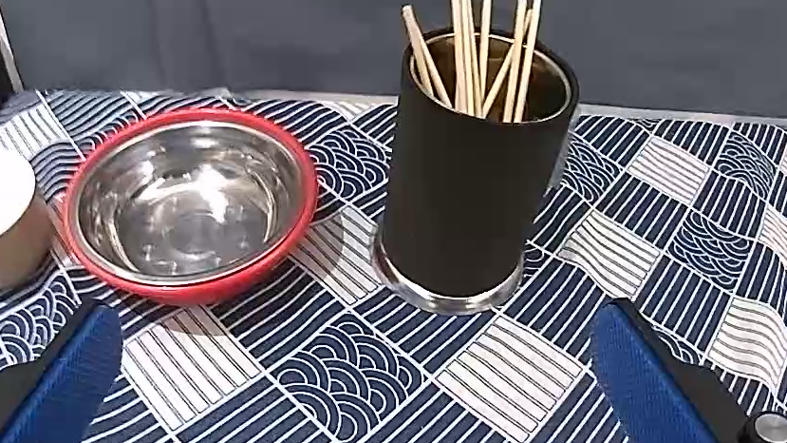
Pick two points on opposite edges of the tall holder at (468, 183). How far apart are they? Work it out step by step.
True size ~ 9.9 cm
Edges: (390, 162), (546, 188)
Apparent size = sqrt((546 - 390)**2 + (188 - 162)**2) = 158 px
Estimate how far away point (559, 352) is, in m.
0.37
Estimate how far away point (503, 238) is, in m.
0.36
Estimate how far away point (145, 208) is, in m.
0.42
